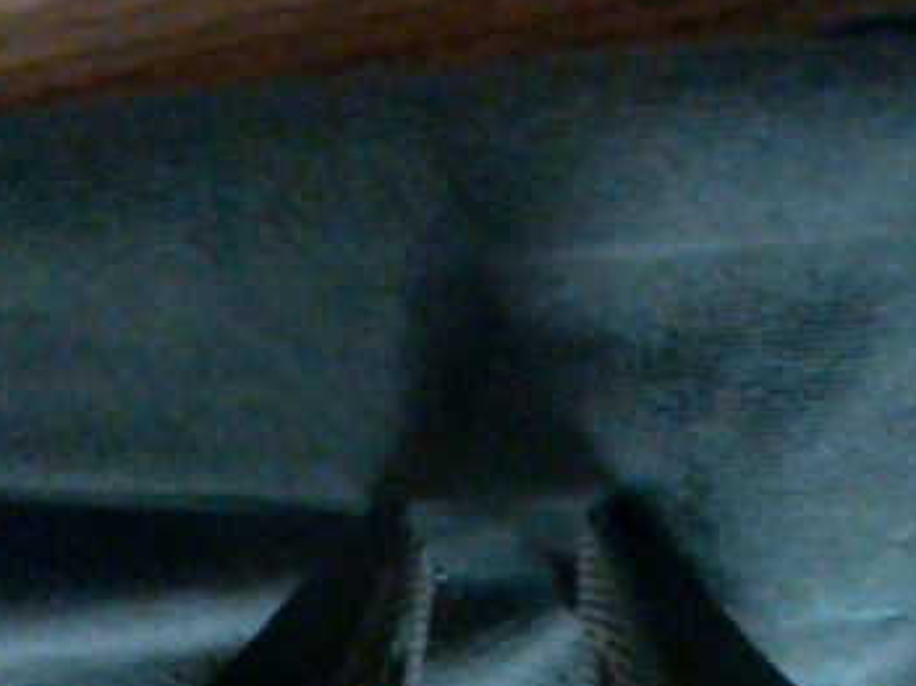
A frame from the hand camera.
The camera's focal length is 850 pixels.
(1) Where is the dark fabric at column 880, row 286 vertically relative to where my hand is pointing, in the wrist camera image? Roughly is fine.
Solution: 3 cm up.
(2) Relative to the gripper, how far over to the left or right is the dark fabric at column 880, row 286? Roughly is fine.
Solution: 4 cm right.
